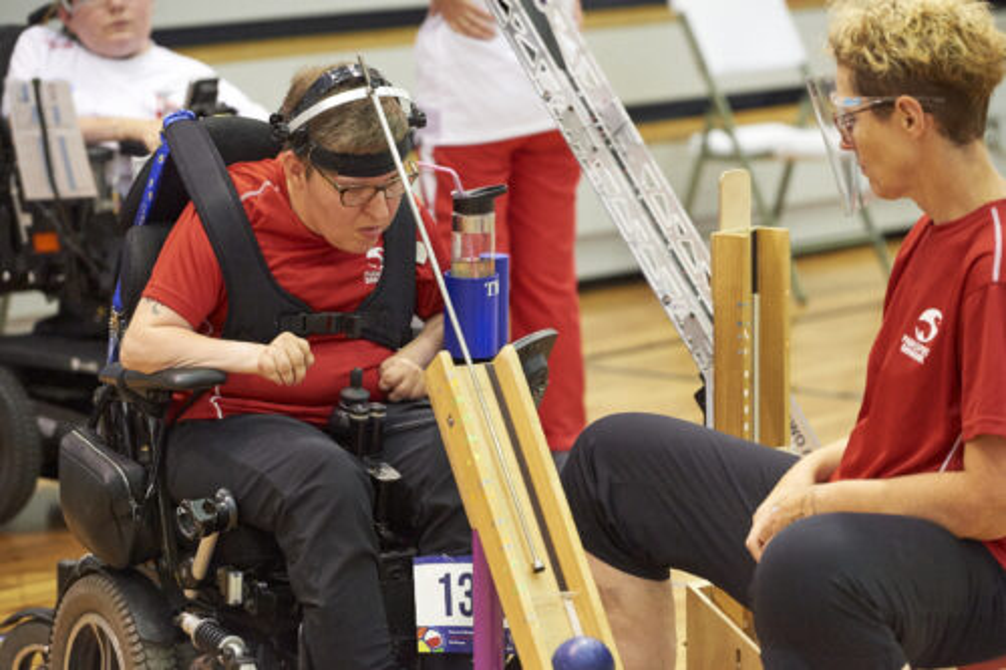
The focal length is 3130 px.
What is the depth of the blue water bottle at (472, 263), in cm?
401.6
